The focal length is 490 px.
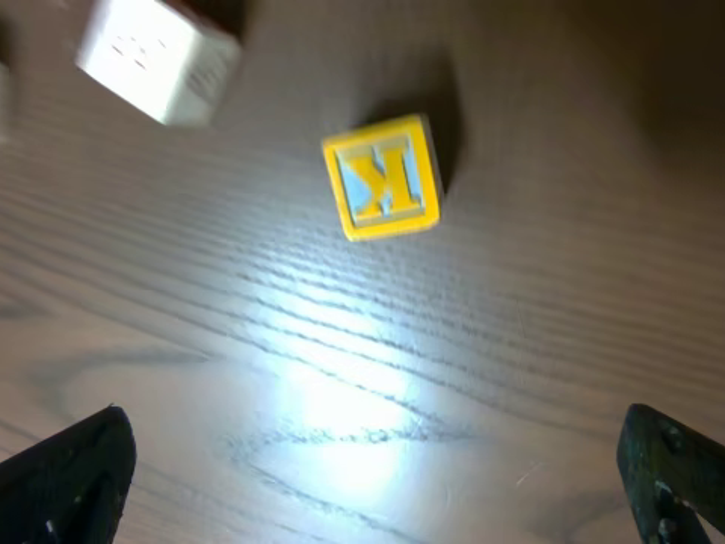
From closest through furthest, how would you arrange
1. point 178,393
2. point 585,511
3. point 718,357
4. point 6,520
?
point 6,520 < point 718,357 < point 585,511 < point 178,393

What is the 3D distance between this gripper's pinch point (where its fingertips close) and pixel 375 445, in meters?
0.118

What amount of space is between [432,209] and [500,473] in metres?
0.122

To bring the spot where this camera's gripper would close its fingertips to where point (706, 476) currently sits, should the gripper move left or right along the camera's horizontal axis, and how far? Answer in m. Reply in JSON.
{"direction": "right", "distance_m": 0.050}

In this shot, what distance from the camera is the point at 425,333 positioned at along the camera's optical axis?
7.36 inches

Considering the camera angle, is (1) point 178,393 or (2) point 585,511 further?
(1) point 178,393

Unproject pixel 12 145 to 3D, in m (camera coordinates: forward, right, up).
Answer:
(0.198, -0.142, 0.051)

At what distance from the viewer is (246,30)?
6.57 inches

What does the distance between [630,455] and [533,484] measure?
0.119 m

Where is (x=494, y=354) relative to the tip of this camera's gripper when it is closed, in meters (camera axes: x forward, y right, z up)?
(0.089, 0.049, 0.003)

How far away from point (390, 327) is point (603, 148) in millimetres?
96

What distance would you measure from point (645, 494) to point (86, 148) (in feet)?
0.690

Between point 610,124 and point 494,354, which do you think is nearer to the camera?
point 610,124

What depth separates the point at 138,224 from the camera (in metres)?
0.197

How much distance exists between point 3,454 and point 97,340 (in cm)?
9.9

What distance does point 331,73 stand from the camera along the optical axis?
0.166m

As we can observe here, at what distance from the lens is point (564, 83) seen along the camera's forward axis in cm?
15.3

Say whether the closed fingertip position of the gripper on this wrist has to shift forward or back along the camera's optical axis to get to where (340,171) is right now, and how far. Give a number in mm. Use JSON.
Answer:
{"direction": "forward", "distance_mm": 49}

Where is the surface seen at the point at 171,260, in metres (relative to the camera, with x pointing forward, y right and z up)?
(0.199, -0.077, 0.005)

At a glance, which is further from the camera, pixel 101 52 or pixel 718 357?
pixel 718 357

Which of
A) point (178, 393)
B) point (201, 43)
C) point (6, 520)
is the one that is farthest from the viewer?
point (178, 393)

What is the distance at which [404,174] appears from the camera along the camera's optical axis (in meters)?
0.140

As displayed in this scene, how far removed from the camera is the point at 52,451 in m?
0.074

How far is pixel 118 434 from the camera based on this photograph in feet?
0.300

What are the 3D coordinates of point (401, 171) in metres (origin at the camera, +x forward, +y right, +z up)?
(0.140, 0.011, 0.029)

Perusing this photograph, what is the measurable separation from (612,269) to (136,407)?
20.9 centimetres

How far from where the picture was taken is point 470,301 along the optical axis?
7.08 inches
